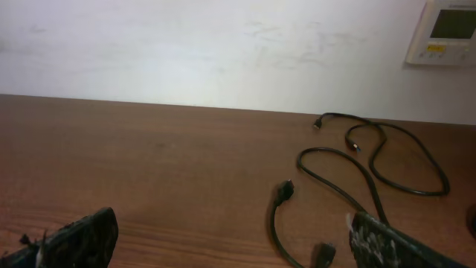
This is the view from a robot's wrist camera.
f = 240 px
- Forward gap along the gripper's axis between gripper tips and the small plug located at x=286, y=187?
- 226 millimetres
- How far should you strafe to line up with the small plug located at x=286, y=187?
- 75 millimetres to the right
